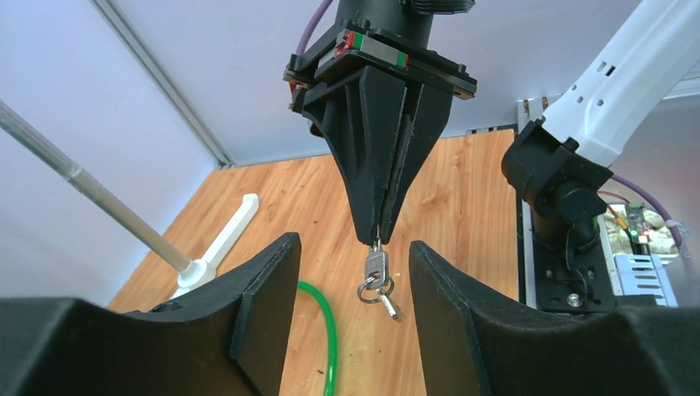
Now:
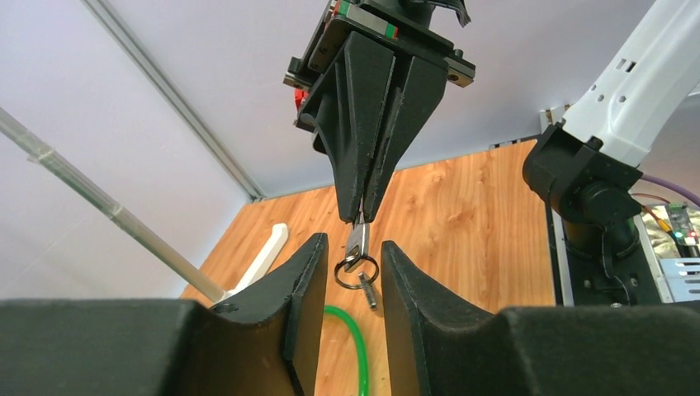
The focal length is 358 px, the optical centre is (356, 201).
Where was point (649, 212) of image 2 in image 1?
[610, 210]
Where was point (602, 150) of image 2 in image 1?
[577, 151]
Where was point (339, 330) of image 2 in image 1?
[309, 305]
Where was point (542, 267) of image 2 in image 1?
[509, 255]
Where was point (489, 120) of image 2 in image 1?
[468, 105]
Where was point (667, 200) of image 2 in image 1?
[627, 200]
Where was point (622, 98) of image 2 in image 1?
[600, 102]
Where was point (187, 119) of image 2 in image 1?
[154, 75]
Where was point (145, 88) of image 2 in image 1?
[106, 36]
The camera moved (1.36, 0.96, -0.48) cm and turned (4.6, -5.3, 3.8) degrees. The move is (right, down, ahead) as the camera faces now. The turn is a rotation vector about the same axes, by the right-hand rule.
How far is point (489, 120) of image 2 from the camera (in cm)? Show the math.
In image 1: (468, 105)
Lens distortion: small
Corrected for the turn = (468, 105) rotated by (-4.6, 5.3, -3.8) degrees = (497, 124)
Disparity in x = 497 − 489 = 8 px, too small to triangulate
Depth by eye ≈ 67.4 cm
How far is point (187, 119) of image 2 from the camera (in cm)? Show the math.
In image 1: (154, 75)
Lens distortion: small
Corrected for the turn = (154, 75) rotated by (-4.6, 5.3, -3.8) degrees = (193, 123)
Disparity in x = 193 − 187 = 6 px, too small to triangulate
Depth by eye ≈ 85.9 cm
